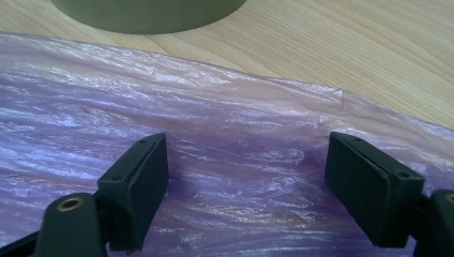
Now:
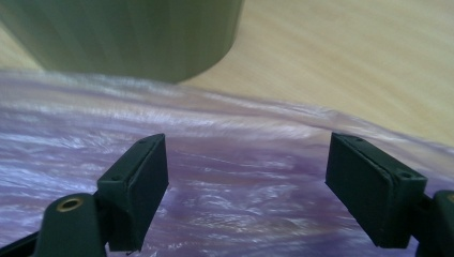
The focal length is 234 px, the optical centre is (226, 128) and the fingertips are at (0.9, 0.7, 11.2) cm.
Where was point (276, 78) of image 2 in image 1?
[297, 24]
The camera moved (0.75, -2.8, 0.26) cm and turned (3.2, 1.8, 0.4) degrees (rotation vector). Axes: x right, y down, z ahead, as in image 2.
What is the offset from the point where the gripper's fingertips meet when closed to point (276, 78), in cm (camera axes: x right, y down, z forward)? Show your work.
Same point in image 1: (297, 24)
Lens distortion: small
Corrected for the turn = (297, 24) rotated by (-3.2, -1.8, -0.4) degrees = (287, 40)
Disparity in y = 40 - 78 = -38 px
Pixels from centre = 40 - 128 = -88 px
Depth = (focal length * move down - pixels from centre * move ahead) / disparity = (234 * (-2.8) - (-88) * 0.26) / (-38) = (-655.2 - (-22.88)) / (-38) = -632.32 / (-38) = 16.6 cm
Right of the camera = (x - centre x) * depth / focal length = (276 - 226) * 16.6 / 234 = 3.5 cm
Down from the camera = (y - centre y) * depth / focal length = (78 - 128) * 16.6 / 234 = -3.5 cm
From the fingertips = (right, down, depth) - fingertips = (3.5, -3.5, 16.6) - (0.9, 0.7, 11.2) = (2.6, -4.2, 5.4) cm
If I closed now, would that point be between the fingertips? no
